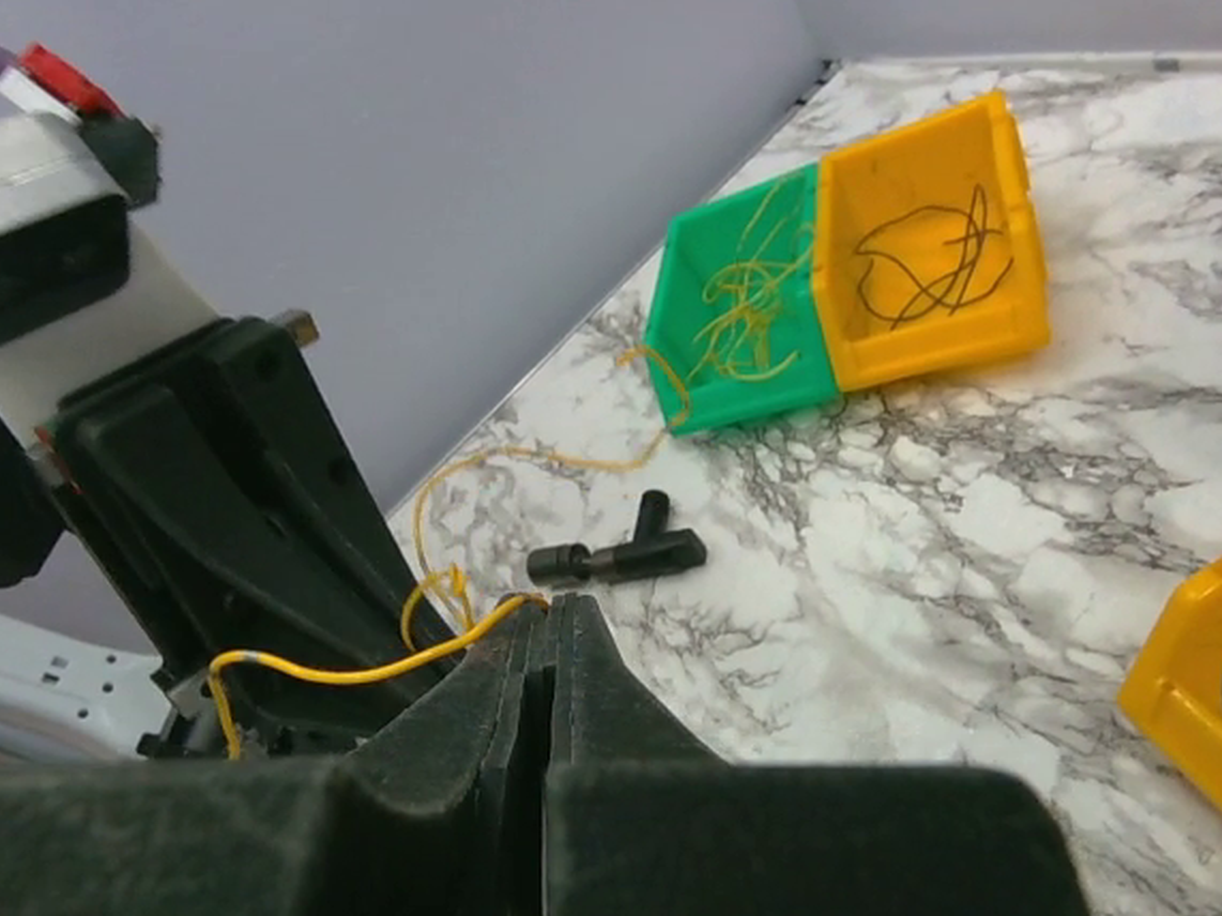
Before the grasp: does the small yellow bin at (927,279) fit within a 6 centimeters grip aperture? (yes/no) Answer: No
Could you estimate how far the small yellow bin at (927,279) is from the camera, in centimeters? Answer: 56.6 centimeters
